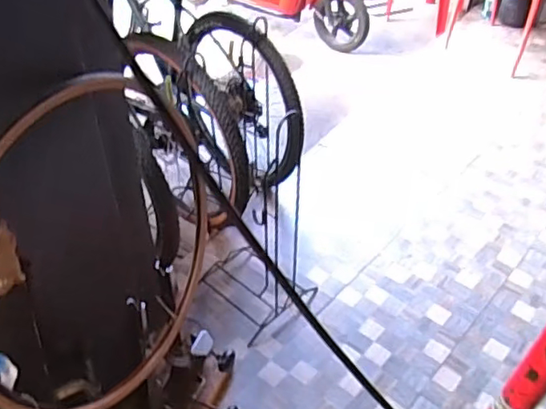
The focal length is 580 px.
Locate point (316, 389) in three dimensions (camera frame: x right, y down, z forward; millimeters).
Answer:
(124, 535, 1618)

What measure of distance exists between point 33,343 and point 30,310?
0.065m

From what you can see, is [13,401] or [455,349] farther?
[455,349]

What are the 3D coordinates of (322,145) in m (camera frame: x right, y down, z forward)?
(0.224, -0.259, 2.622)

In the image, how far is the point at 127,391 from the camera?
1201 millimetres

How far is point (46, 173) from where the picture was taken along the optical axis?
98.0 cm

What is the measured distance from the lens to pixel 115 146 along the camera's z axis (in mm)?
1171

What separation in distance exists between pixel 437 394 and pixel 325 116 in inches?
60.70

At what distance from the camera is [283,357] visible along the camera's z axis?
1707 millimetres

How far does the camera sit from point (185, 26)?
2.342 m

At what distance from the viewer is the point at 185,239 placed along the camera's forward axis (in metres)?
1.729

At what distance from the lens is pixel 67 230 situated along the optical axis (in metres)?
1.078

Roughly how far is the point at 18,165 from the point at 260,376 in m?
1.019

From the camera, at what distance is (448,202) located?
232.0cm

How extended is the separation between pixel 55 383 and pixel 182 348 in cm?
37.2

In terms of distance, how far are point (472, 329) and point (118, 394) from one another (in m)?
1.151

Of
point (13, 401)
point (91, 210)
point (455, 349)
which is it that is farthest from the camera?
point (455, 349)

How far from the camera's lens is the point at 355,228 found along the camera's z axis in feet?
7.102

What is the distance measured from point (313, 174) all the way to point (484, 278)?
0.809 metres

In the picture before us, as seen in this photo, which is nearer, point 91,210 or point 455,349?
point 91,210

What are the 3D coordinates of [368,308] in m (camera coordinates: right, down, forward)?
(0.313, 0.347, 1.872)

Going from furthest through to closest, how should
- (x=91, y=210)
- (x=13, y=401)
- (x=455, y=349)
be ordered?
(x=455, y=349) → (x=91, y=210) → (x=13, y=401)
